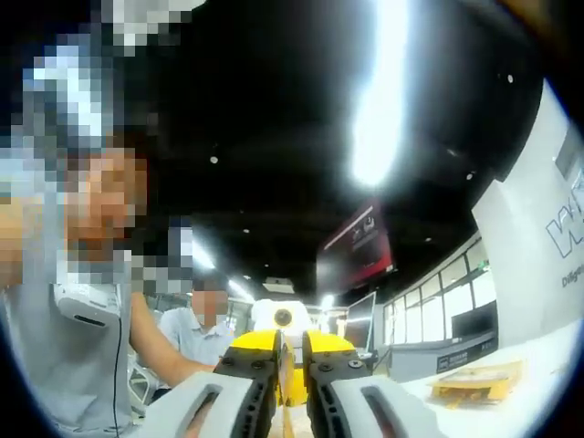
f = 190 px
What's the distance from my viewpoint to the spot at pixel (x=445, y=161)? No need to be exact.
I'd estimate 187 centimeters.
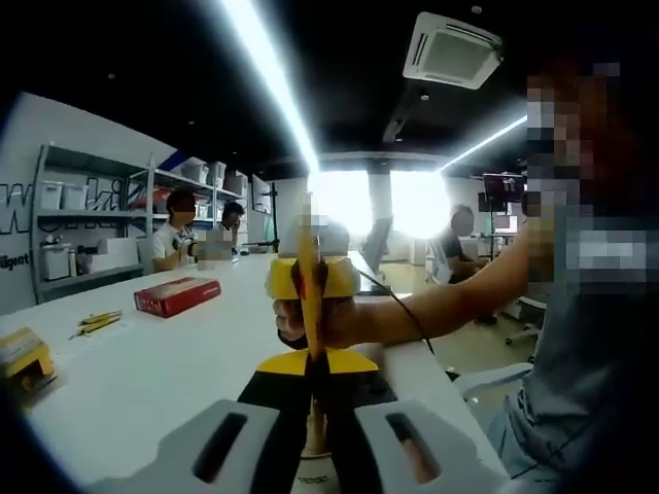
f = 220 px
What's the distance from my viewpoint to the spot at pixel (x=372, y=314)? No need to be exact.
I'd estimate 31 centimeters.
